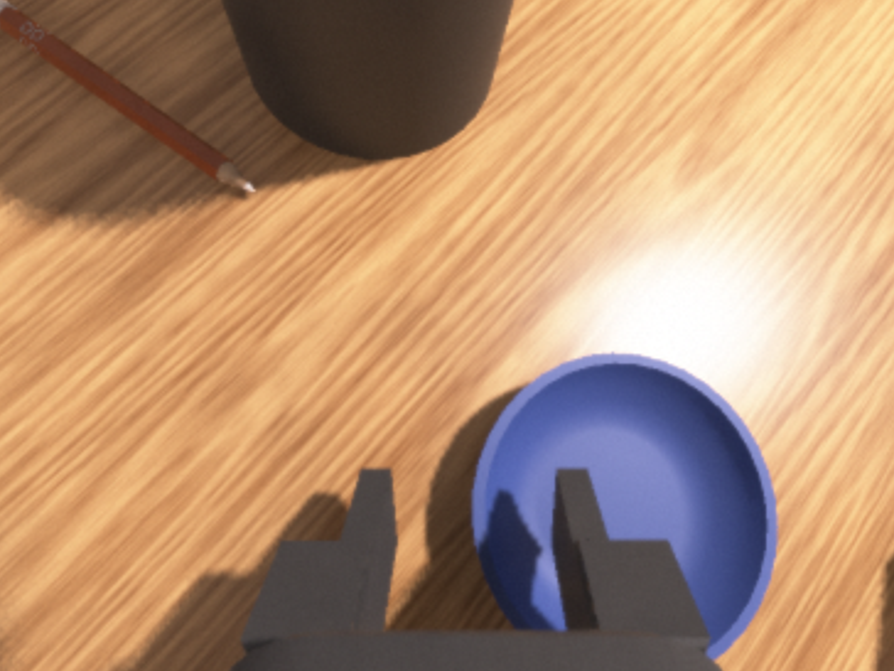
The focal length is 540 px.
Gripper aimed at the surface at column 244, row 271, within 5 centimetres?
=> Nope
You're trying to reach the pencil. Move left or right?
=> left
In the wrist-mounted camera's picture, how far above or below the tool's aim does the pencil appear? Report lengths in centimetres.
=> up: 9.2
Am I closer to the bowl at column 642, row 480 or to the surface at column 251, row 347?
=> bowl
